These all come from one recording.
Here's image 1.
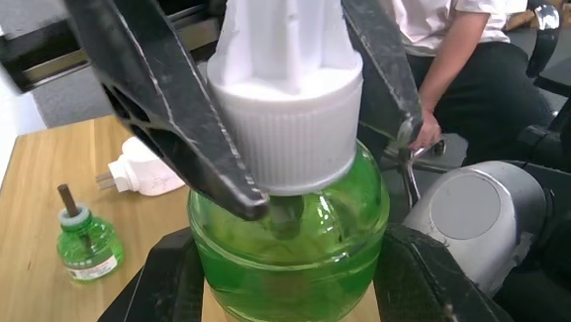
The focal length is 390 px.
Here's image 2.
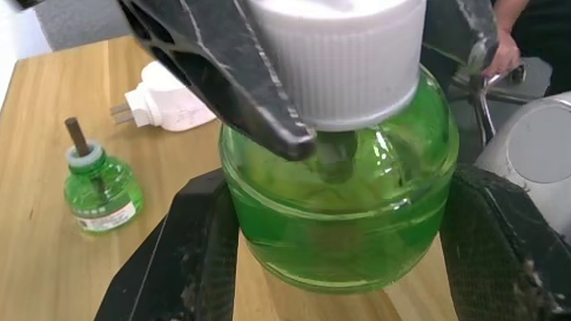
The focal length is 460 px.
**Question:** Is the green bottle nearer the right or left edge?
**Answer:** left

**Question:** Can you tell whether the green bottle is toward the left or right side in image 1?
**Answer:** left

